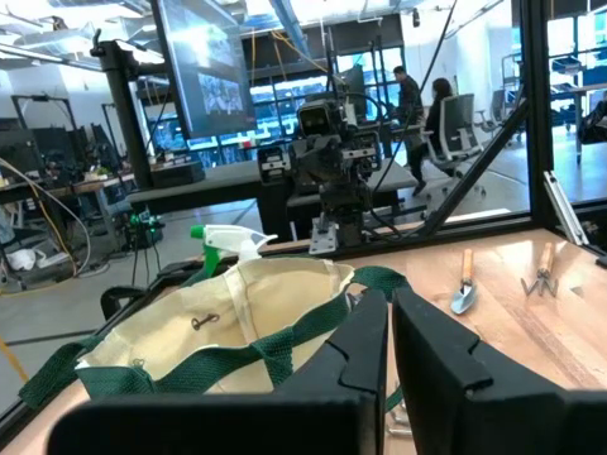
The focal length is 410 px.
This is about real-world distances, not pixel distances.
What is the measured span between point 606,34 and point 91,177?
568.9cm

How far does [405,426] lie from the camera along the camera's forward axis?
0.33m

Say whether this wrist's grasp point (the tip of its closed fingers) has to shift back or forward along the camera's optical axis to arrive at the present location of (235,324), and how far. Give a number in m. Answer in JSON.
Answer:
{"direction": "forward", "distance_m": 0.202}

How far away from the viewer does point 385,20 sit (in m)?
4.58

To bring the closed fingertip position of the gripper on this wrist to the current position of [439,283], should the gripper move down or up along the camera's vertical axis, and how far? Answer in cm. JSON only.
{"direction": "down", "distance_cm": 6.2}

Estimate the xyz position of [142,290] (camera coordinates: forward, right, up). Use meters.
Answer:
(0.730, -0.273, -0.107)

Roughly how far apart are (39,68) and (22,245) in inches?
84.08

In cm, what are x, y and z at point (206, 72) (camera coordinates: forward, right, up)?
(117.5, -26.6, 43.2)

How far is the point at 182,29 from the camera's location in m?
1.05

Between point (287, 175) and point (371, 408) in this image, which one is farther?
point (287, 175)

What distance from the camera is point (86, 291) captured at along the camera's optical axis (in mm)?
3906

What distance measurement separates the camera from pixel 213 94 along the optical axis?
1.21 metres

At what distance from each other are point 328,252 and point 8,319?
375.7cm

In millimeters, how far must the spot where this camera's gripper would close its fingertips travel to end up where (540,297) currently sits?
467

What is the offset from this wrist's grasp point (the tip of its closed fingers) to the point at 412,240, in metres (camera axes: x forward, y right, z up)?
(0.642, 0.184, -0.005)

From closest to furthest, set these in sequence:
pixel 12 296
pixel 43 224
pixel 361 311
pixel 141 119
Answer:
pixel 361 311, pixel 141 119, pixel 12 296, pixel 43 224

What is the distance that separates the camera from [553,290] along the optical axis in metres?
0.49

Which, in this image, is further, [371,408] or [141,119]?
[141,119]

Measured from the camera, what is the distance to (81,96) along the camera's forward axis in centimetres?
543.1

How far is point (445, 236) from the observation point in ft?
2.43

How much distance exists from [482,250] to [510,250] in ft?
0.15

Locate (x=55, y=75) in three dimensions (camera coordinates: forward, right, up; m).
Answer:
(5.282, -2.994, 1.849)

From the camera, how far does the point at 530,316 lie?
1.459ft

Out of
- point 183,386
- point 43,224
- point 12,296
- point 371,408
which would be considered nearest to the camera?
point 371,408

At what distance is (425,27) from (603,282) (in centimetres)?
476.9

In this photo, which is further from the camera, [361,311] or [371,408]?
[361,311]

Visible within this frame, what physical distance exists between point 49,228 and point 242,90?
4.11 meters
